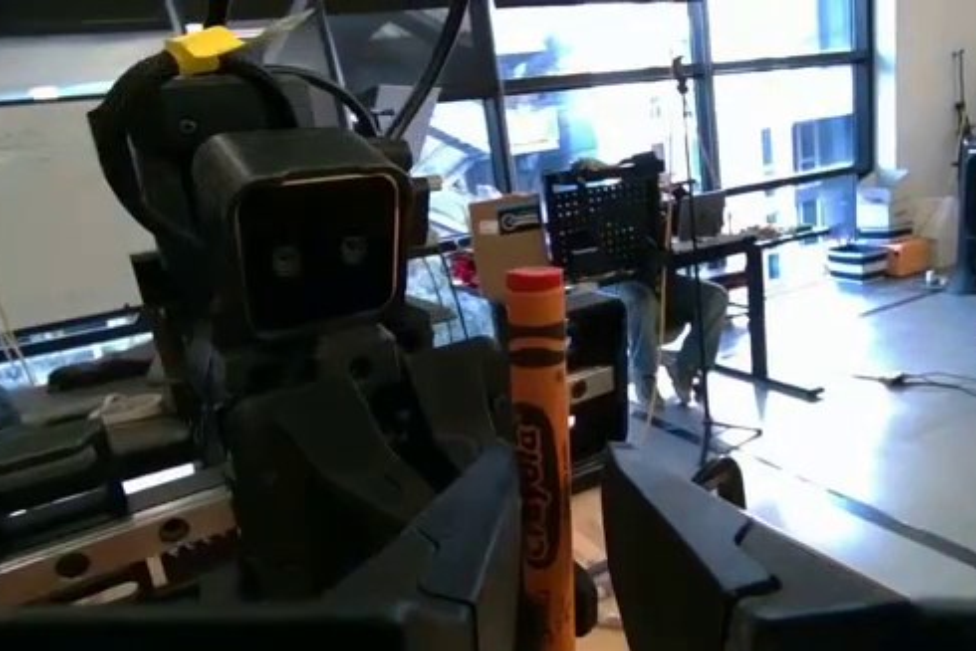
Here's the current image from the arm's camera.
Prompt: the orange crayon less than 6 cm from the end effector fingertips
(yes/no)
Response: yes

